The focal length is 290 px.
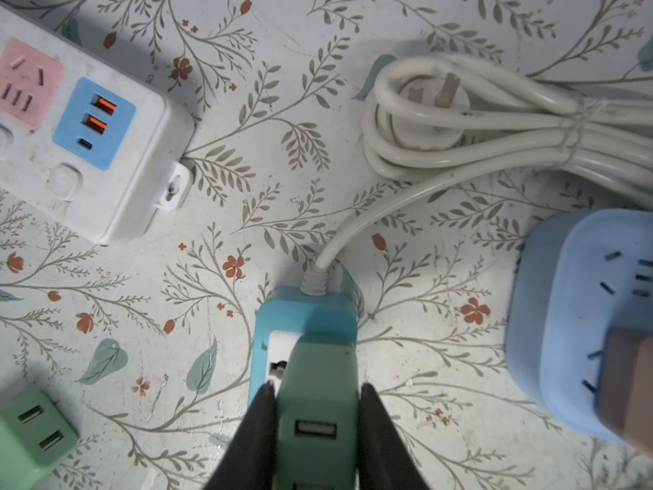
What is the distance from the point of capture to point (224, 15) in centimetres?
16.3

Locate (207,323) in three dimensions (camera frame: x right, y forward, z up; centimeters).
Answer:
(-7.0, 16.8, -4.3)

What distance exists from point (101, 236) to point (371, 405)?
0.468ft

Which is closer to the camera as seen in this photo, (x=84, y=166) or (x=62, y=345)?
(x=84, y=166)

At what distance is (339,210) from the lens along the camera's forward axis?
0.164m

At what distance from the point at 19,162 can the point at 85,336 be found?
97mm

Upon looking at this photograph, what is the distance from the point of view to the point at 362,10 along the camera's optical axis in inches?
6.35

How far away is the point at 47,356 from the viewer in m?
0.170

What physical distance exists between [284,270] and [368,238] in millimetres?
51

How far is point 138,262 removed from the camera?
0.550 feet

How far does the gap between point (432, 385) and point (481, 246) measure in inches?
3.06

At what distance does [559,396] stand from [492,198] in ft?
0.305

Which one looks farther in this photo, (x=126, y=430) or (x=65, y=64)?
(x=126, y=430)

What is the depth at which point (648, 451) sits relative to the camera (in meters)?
0.112

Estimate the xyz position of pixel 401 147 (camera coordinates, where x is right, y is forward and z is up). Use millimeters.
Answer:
(38, 146, 47)

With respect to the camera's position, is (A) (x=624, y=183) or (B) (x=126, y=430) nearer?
(A) (x=624, y=183)

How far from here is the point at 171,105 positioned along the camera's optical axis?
0.455 ft

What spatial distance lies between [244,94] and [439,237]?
0.136m

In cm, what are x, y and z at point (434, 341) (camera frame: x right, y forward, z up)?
(6.0, 16.5, -5.1)

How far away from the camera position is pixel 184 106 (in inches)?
6.49

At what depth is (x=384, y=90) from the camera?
5.05 inches
